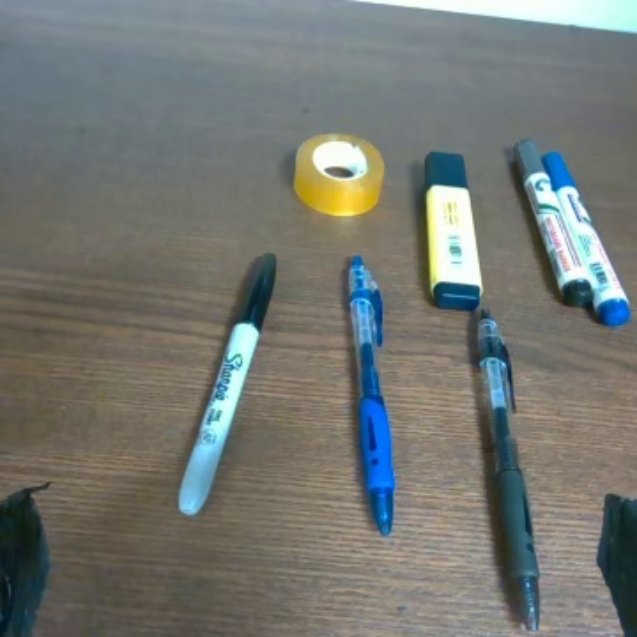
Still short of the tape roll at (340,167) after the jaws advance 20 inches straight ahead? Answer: nope
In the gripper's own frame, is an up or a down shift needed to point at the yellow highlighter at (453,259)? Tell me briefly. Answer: It's down.
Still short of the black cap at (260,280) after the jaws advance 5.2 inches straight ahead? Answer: yep
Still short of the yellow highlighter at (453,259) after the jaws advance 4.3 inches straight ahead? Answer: yep
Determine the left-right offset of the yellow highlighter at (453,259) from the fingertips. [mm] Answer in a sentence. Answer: Centering the tool tip on the yellow highlighter at (453,259) calls for a sideways translation of 63 millimeters to the right.
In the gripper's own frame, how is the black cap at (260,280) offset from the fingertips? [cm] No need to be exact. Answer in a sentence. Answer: It's 3 centimeters to the left, 3 centimeters down and 19 centimeters forward.
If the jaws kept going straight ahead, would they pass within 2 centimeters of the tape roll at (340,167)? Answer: yep
